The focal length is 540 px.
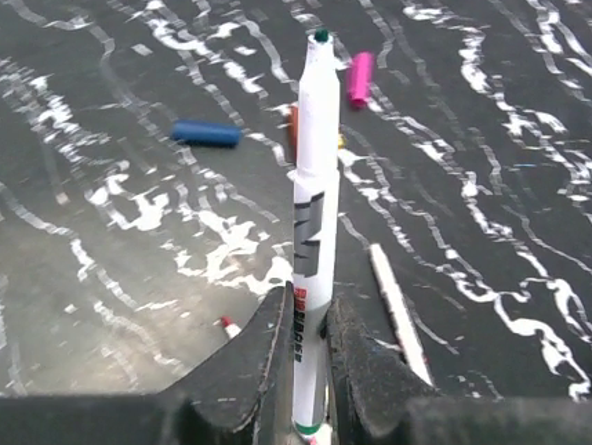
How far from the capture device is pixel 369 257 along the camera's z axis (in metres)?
0.346

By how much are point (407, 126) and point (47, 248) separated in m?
0.253

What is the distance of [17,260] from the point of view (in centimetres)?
28.6

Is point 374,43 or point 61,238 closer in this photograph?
point 61,238

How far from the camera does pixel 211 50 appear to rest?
1.224 ft

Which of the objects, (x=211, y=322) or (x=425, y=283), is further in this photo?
(x=425, y=283)

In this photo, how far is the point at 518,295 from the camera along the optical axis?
36.7 centimetres

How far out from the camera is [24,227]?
0.294 m

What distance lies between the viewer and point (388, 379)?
0.089 metres

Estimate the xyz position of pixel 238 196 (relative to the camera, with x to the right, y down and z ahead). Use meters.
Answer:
(-0.035, -0.016, 0.336)

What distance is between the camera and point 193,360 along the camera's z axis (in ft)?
0.956

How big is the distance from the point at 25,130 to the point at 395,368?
0.291 m

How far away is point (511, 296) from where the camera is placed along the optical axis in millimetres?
365

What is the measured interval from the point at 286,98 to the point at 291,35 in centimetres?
5.7

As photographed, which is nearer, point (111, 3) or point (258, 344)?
point (258, 344)

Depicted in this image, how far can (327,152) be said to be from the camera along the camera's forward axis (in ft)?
0.369

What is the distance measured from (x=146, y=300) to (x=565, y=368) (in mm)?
275

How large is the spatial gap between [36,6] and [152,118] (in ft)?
0.340

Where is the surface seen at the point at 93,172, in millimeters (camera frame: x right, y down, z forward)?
(-116, -29, 316)

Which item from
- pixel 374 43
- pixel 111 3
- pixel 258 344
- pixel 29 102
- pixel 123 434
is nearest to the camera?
pixel 123 434

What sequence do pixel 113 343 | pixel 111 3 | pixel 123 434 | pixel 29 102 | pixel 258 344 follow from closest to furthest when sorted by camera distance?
pixel 123 434
pixel 258 344
pixel 113 343
pixel 29 102
pixel 111 3

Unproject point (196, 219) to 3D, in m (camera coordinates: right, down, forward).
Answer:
(-0.058, -0.002, 0.323)
